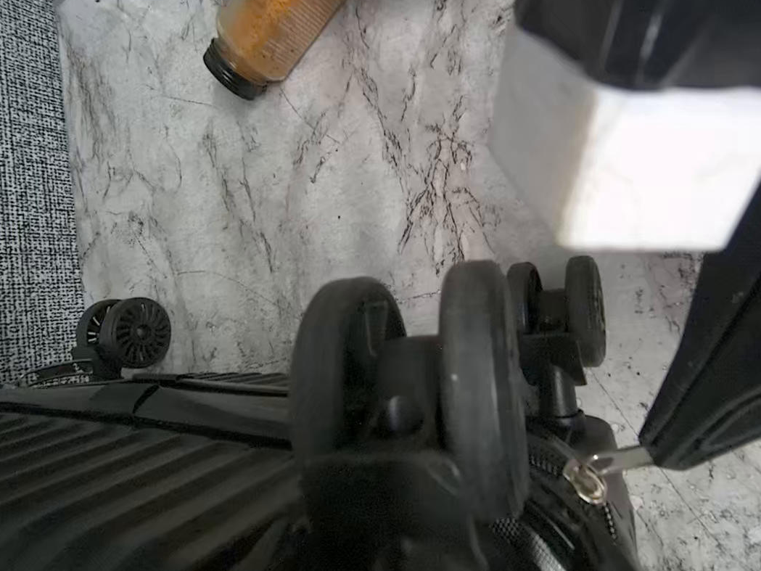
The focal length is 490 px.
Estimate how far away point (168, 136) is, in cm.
37.7
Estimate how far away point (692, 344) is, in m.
0.126
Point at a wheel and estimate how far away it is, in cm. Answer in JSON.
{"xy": [134, 332], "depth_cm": 33.3}
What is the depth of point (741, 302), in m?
0.115
